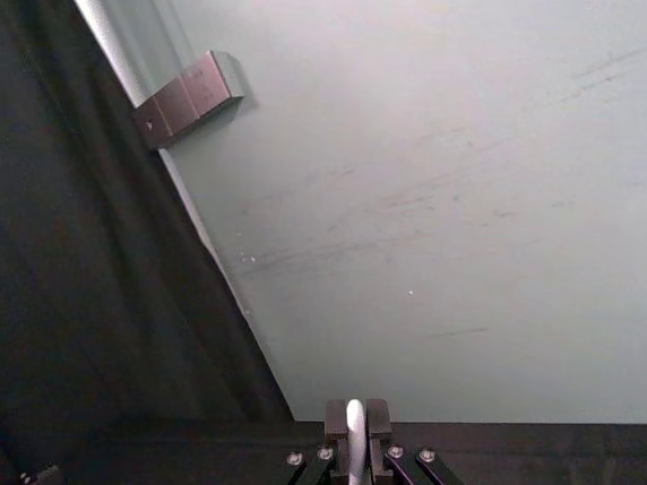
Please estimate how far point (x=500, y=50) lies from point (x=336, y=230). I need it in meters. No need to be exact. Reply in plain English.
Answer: Straight-line distance, point (x=500, y=50) to point (x=336, y=230): 0.39m.
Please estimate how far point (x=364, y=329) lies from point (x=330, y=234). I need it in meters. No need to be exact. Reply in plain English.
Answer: Straight-line distance, point (x=364, y=329) to point (x=330, y=234): 0.20m.
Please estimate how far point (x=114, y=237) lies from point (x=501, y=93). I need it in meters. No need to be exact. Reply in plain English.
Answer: Straight-line distance, point (x=114, y=237) to point (x=501, y=93): 0.76m.
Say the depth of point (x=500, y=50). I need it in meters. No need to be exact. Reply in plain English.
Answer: Point (x=500, y=50) is at a depth of 0.59m.
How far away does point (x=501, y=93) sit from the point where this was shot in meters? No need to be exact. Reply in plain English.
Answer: The distance between the lens and point (x=501, y=93) is 0.61m.
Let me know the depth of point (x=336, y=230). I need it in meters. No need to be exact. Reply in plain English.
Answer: From the viewpoint of this photo, point (x=336, y=230) is 0.82m away.
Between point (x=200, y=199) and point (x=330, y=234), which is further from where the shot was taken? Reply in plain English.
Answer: Between point (x=330, y=234) and point (x=200, y=199), the one lying at greater depth is point (x=200, y=199).
